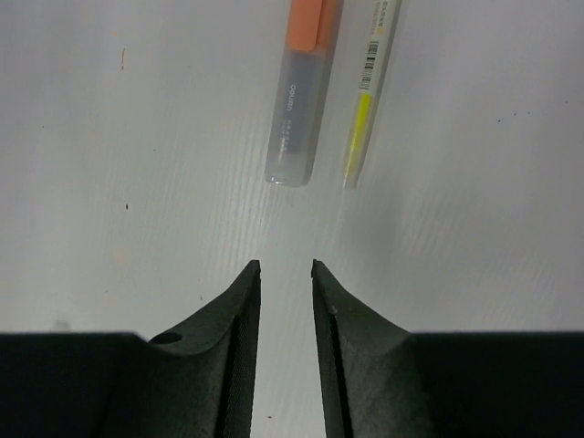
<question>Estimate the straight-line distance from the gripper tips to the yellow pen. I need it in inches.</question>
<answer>5.5</answer>
